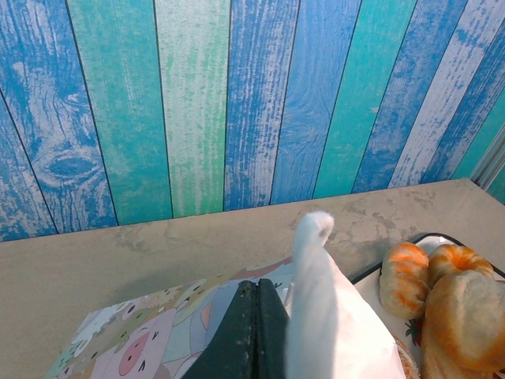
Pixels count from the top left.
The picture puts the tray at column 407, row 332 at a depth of 41.5 cm.
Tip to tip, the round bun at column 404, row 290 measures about 11.1 cm.
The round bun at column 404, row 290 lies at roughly 41.2 cm from the camera.
